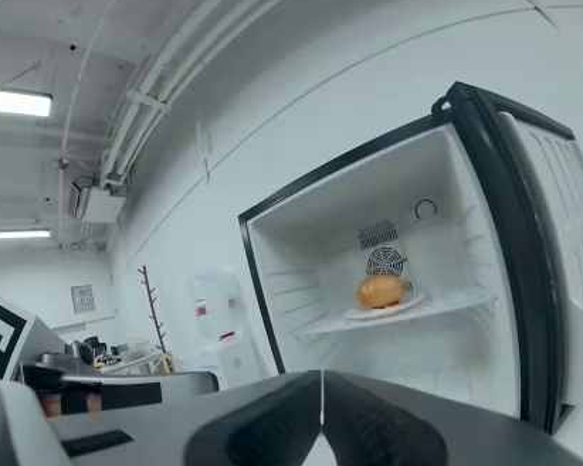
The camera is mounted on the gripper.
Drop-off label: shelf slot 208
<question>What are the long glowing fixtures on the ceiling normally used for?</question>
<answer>They are used to light the room.</answer>
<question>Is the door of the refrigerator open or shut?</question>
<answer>The refrigerator door is open.</answer>
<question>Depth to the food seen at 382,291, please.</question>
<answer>Judging by eye, the food seen at 382,291 is 34.4cm from the camera.</answer>
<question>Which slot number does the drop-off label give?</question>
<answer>Slot 208</answer>
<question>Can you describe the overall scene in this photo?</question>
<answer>A robot's gripper or hand-held tool is at the bottom of the view, in a white-walled room with exposed pipes and ceiling lights. On the right is a white-lined appliance with dark edges, holding a rounded golden-brown item on a plate. More equipment and a branching wooden stand are visible to the left.</answer>
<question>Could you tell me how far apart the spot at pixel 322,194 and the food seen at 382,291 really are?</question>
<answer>The direct distance between the spot at pixel 322,194 and the food seen at 382,291 works out to 19.9cm.</answer>
